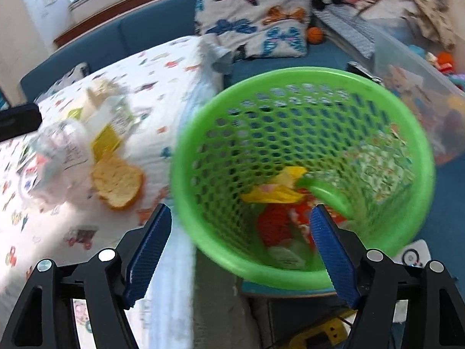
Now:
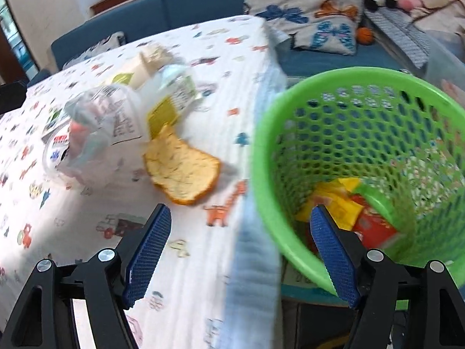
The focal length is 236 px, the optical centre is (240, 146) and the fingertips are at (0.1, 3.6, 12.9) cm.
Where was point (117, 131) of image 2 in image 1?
[67, 158]
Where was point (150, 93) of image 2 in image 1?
[94, 123]
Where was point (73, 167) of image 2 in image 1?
[39, 190]
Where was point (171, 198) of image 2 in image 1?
[111, 207]
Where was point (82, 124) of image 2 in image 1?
[44, 155]
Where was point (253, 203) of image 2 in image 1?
[172, 204]
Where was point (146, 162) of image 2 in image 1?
[93, 180]
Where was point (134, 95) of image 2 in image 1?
[81, 127]
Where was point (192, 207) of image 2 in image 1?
[129, 212]
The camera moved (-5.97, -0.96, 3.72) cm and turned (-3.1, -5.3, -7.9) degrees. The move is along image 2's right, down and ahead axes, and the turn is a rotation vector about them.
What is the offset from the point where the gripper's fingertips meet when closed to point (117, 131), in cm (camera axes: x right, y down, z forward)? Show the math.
In image 1: (67, 158)
Lens distortion: too large to triangulate
Estimated depth ≈ 18.3 cm
Right of the camera ≈ -10.6 cm
Down from the camera ≈ -1.3 cm
From the fingertips = (right, down, depth) − fingertips = (-10.6, -1.3, 18.3) − (0.1, 3.6, 12.9) = (-10.7, -4.9, 5.4) cm
Would the fingertips close on that exact spot? no
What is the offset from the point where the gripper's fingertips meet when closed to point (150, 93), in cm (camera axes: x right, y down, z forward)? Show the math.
In image 1: (94, 123)
Lens distortion: too large to triangulate
Estimated depth ≈ 24.8 cm
Right of the camera ≈ -10.2 cm
Down from the camera ≈ -6.1 cm
From the fingertips = (right, down, depth) − fingertips = (-10.2, -6.1, 24.8) − (0.1, 3.6, 12.9) = (-10.3, -9.7, 11.9) cm
Would the fingertips close on that exact spot? no
